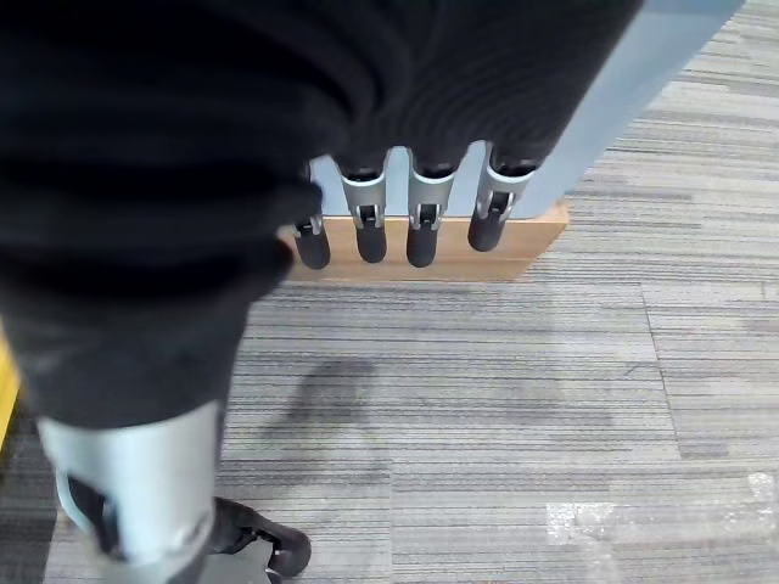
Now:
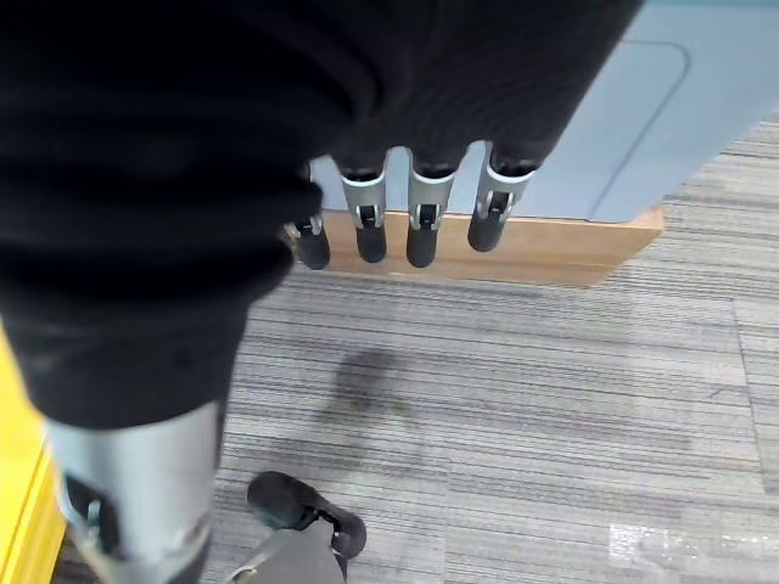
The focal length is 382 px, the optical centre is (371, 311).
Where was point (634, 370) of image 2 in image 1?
[558, 355]
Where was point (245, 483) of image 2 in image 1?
hidden
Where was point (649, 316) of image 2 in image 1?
[568, 305]
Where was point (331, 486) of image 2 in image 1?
[271, 503]
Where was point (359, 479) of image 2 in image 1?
[300, 493]
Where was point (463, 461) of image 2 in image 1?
[405, 461]
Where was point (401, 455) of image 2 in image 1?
[342, 462]
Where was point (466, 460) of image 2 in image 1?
[408, 459]
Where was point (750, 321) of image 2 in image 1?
[656, 302]
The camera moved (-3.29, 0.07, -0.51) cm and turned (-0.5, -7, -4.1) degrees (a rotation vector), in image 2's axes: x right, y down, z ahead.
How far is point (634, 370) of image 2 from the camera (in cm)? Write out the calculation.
Same point in image 1: (558, 355)
Lens distortion: small
With the camera's turn undone = (558, 355) rotated by (0.5, 7, 4.1) degrees = (616, 371)
Shift in x = 616 - 634 = -18 px
Pixels from centre = 616 - 371 = 245 px
Depth = (focal length * move right - pixels from centre * move ahead) / shift = (382 * (-3.29) - 245 * (-0.51)) / (-18) = (-1256.78 - (-124.95)) / (-18) = -1131.83 / (-18) = 62.9 cm
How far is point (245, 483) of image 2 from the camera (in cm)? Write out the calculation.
Same point in image 1: hidden, so can't triangulate
Estimated depth ≈ 60.0 cm
